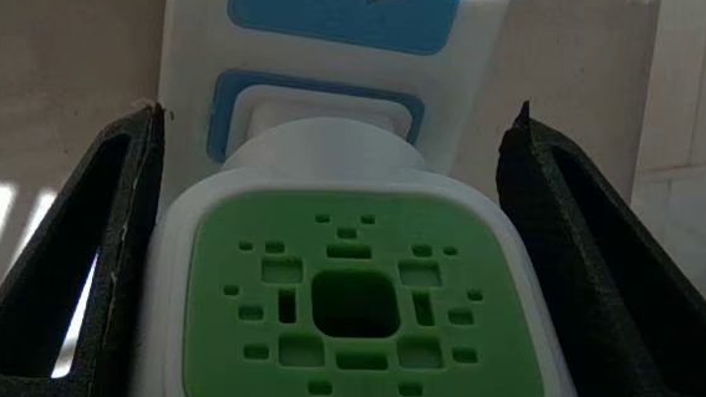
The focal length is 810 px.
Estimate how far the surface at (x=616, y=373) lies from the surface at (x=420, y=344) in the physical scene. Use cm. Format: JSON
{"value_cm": 1.8}
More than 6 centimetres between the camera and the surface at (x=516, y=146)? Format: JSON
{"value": true}
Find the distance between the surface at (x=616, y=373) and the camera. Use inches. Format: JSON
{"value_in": 3.1}
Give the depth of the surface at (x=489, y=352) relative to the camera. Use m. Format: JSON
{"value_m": 0.076}
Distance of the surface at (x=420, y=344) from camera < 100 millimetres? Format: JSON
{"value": true}
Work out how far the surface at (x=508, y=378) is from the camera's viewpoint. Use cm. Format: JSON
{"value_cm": 7.5}
